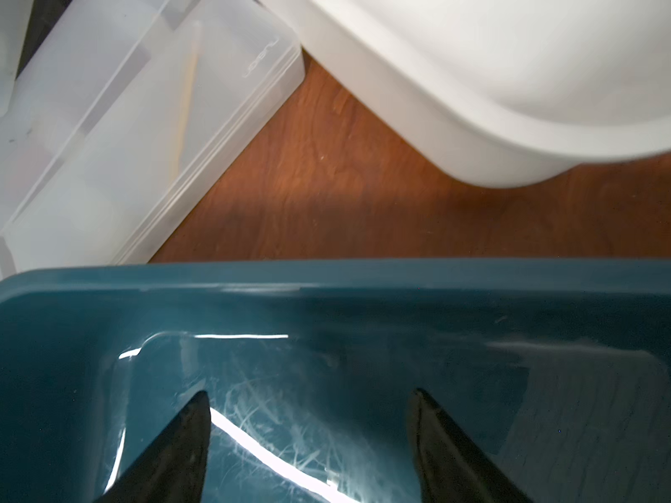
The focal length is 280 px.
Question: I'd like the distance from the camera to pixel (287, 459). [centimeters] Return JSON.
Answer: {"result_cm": 13.2}

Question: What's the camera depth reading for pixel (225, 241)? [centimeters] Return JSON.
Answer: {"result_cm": 14.9}

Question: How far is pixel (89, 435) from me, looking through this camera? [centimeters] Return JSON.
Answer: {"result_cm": 13.6}

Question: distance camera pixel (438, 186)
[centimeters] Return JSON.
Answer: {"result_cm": 14.3}

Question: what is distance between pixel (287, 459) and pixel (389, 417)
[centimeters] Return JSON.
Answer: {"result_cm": 5.1}

